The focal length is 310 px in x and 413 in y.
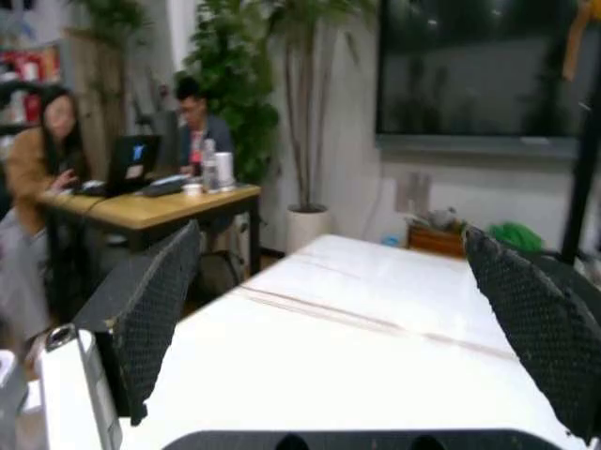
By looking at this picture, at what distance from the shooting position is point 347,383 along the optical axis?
38.9 cm

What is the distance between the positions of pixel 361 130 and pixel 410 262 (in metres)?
1.745

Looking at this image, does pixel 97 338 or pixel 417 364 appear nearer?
pixel 97 338

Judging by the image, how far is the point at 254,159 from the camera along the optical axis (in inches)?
100.34

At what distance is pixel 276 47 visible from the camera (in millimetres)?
2520

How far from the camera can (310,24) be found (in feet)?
7.244

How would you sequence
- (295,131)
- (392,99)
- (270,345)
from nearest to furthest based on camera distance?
1. (270,345)
2. (392,99)
3. (295,131)

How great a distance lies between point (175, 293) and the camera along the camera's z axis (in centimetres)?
9.8

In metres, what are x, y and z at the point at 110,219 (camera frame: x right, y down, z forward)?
(-0.748, -0.014, 1.194)

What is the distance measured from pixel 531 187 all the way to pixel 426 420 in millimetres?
2022

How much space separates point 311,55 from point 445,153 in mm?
1101

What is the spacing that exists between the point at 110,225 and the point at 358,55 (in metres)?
1.853

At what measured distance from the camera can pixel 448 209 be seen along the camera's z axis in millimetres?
2000

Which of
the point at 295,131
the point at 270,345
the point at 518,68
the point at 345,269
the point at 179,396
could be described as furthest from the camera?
the point at 295,131

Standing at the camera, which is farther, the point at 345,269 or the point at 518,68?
the point at 518,68

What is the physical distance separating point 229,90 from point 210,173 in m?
1.012

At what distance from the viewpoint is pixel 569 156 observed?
1.663 metres

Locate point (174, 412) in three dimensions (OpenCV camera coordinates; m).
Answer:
(-0.144, 0.165, 0.349)

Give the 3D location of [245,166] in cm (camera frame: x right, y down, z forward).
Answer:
(-43.1, -36.1, 249.3)

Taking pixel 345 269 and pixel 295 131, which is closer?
pixel 345 269

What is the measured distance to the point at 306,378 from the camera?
1.312ft

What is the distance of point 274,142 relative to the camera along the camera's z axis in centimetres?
280.8

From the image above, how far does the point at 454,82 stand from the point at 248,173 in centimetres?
157.8
